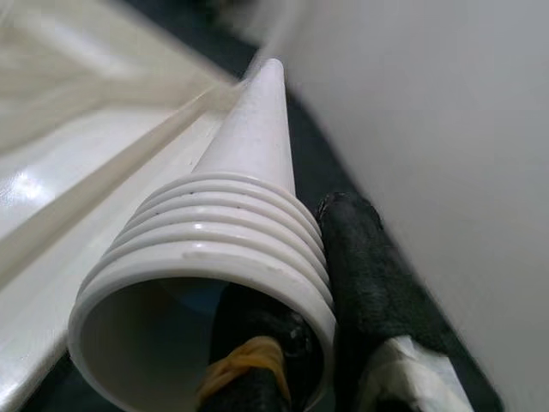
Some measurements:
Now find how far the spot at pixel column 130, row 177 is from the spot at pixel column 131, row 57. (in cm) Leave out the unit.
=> 20.3
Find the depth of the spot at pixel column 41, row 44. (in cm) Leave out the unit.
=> 31.6
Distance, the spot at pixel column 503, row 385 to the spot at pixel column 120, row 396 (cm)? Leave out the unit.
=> 46.3
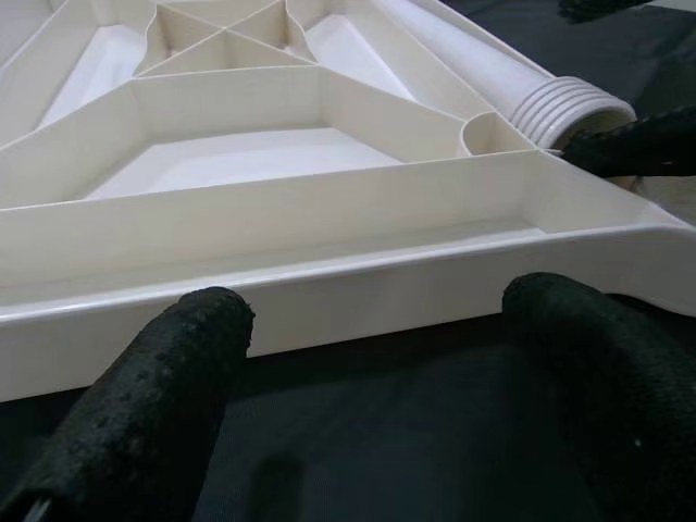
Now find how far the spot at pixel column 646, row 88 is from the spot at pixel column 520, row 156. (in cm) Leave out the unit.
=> 25.1
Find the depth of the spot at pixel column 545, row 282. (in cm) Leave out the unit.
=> 9.1
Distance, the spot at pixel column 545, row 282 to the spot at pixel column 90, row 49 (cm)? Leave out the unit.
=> 42.1
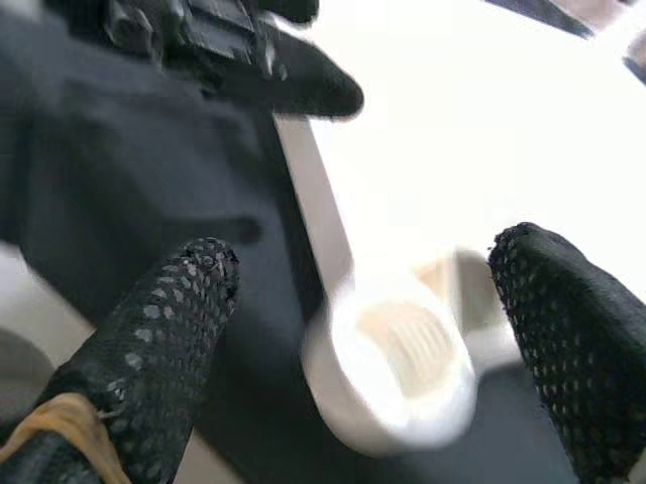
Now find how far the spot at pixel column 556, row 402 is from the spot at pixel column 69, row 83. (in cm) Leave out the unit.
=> 25.3
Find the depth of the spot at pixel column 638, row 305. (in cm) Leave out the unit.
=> 6.5
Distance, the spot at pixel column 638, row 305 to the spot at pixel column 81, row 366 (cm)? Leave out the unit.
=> 8.4
